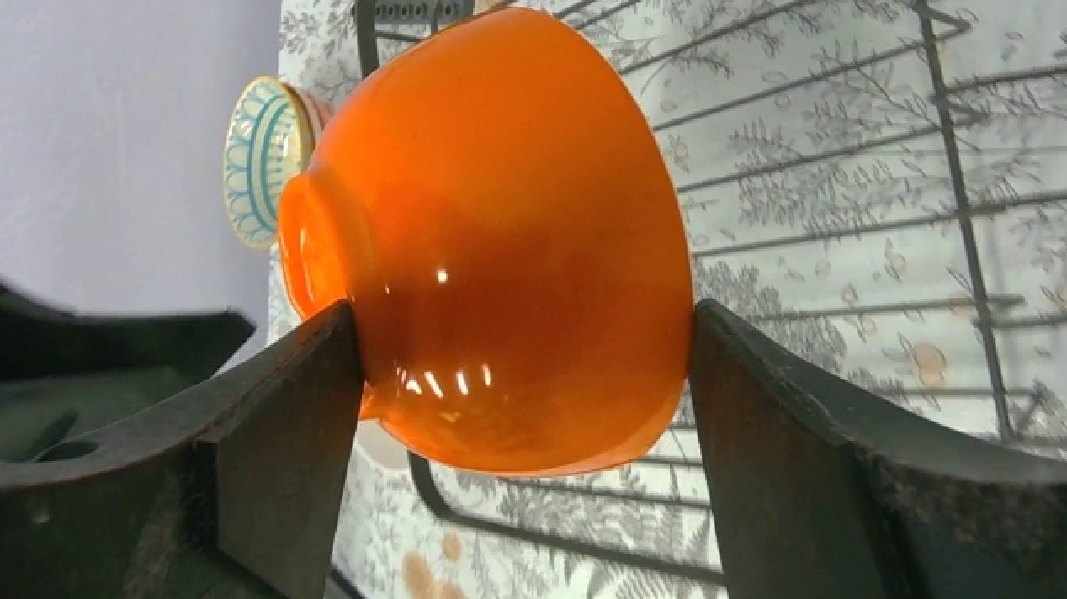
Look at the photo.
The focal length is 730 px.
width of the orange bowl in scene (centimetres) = 6.6
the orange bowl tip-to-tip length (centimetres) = 9.5
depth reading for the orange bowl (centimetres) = 12.6
